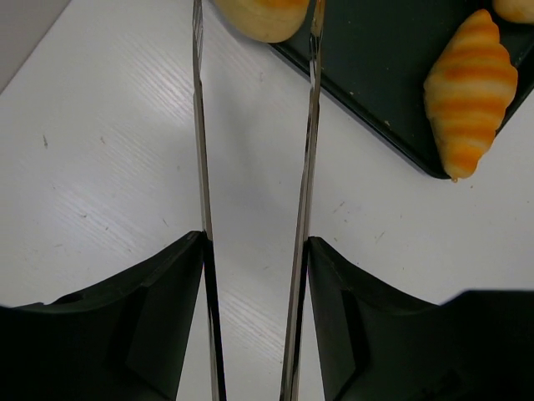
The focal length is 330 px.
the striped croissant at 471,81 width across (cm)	7.4
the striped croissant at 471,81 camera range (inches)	11.3
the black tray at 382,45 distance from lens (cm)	31.2
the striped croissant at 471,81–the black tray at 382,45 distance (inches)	3.4
